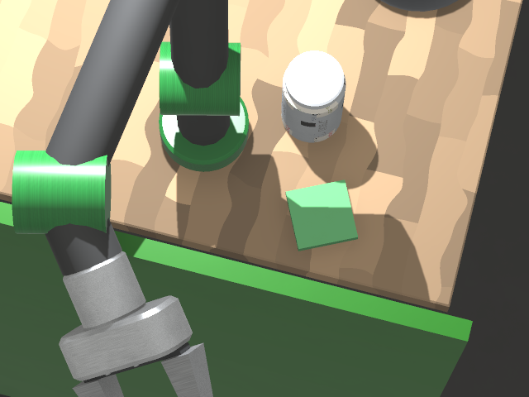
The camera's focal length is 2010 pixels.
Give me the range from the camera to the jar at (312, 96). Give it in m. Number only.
2.15
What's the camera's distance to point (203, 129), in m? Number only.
2.17
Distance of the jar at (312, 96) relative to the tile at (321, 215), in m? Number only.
0.16
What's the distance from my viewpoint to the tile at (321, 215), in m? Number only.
2.23
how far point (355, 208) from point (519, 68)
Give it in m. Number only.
0.92
